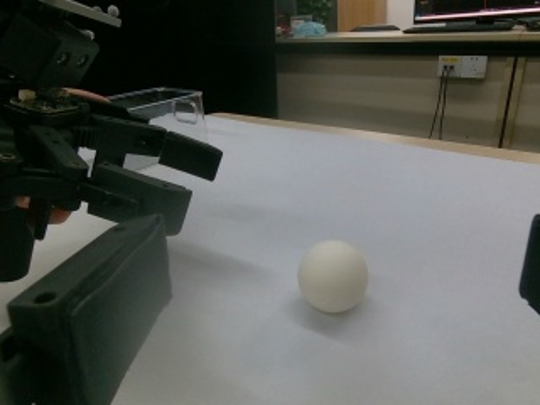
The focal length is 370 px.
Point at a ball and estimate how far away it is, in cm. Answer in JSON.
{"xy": [333, 275], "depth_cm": 19.3}
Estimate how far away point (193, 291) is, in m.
0.237
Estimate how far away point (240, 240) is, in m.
0.289
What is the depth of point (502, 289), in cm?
22.2
